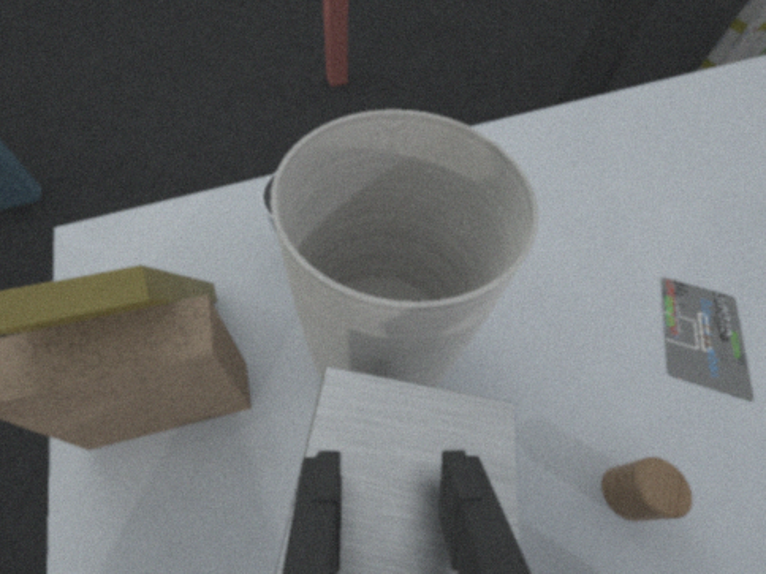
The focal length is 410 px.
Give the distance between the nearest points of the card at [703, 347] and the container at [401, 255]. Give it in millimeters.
148

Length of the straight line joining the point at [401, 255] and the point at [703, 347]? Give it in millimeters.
226

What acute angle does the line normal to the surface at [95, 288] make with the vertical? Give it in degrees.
30

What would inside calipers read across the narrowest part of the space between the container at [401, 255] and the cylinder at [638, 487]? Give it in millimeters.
104

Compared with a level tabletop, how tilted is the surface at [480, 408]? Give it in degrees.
0

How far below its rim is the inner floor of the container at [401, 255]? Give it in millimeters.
141

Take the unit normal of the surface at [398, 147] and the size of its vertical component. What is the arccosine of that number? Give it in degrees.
90

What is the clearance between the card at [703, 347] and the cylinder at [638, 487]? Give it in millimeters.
77

